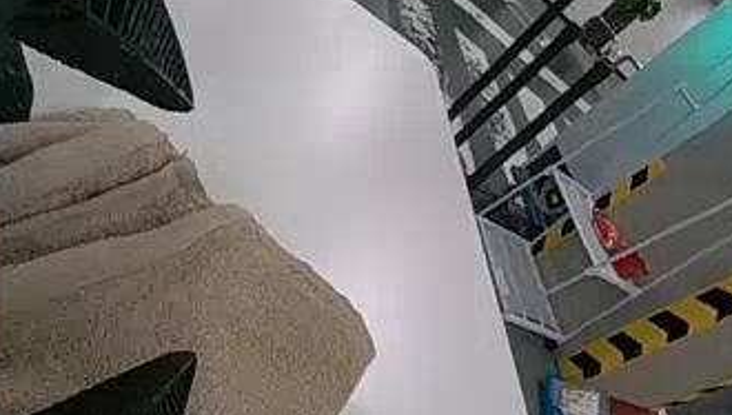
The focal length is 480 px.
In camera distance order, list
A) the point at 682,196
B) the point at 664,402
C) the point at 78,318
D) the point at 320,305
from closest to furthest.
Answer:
the point at 78,318 → the point at 320,305 → the point at 682,196 → the point at 664,402

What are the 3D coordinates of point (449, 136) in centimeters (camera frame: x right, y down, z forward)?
(10.9, -9.2, 63.1)

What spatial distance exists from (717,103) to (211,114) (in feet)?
7.414

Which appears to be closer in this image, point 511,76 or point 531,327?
point 531,327

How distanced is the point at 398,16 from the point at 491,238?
2127mm

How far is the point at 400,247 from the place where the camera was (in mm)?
421

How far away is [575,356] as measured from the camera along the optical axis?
1994 mm

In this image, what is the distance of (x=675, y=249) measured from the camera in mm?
1840

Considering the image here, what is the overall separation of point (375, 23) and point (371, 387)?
570 mm

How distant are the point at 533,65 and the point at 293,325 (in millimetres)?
2251

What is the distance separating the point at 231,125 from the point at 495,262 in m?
1.852

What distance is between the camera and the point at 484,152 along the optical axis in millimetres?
2977

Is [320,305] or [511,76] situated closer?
[320,305]

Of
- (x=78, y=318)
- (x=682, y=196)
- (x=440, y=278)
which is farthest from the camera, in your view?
(x=682, y=196)

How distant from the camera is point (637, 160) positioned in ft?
7.139

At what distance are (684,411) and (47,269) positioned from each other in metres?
3.353

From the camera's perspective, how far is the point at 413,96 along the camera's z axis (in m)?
0.643

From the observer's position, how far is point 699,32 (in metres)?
2.183

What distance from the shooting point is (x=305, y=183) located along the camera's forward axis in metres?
0.392

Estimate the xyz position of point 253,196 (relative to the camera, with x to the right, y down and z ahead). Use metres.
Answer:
(-0.079, -0.008, 0.347)

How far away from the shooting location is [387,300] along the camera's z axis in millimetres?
368

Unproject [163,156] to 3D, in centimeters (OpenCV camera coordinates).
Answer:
(-11.3, -2.8, 27.4)
